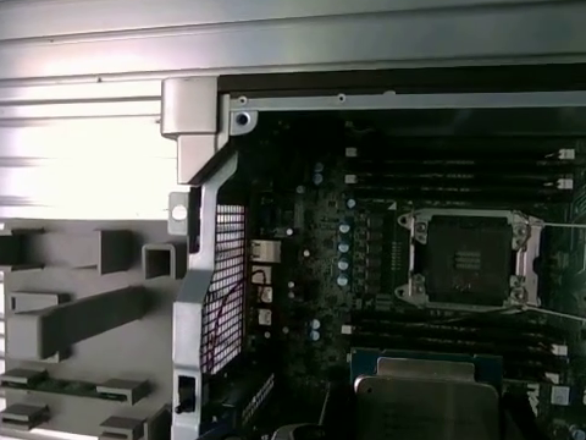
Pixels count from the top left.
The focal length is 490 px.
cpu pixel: column 425, row 429
